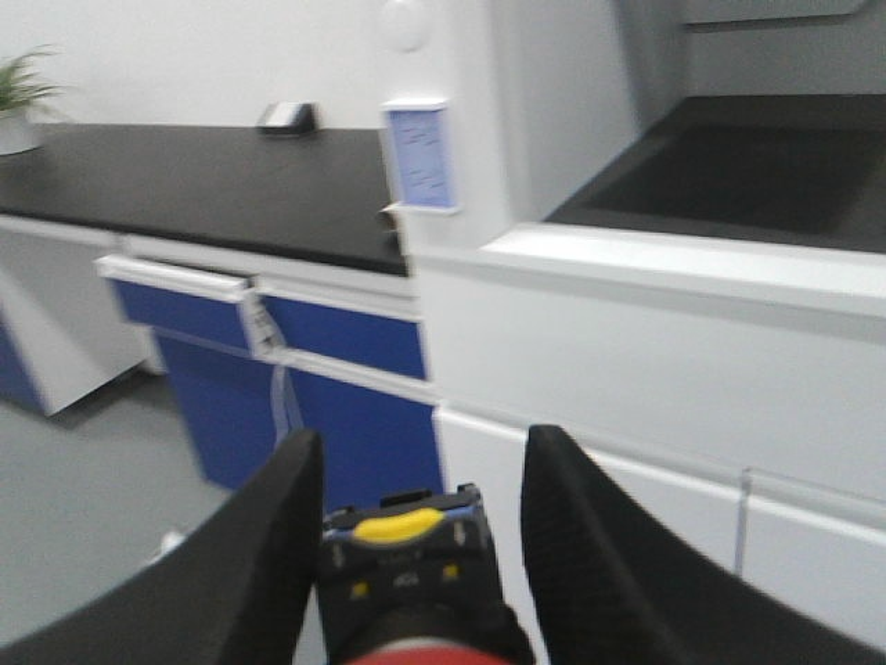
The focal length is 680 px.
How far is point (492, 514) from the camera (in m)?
0.861
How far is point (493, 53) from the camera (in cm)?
65.5
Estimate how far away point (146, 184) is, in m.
1.548
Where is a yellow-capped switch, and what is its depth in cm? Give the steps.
Position in the image: (402, 527)
Endpoints: (355, 535), (442, 519)
Apparent size = sqrt((442 - 355)**2 + (535 - 519)**2) = 88 px
True size ~ 1.4 cm
Distance from the camera = focal length * true size / apparent size = 680 * 1.4 / 88 = 10.8 cm
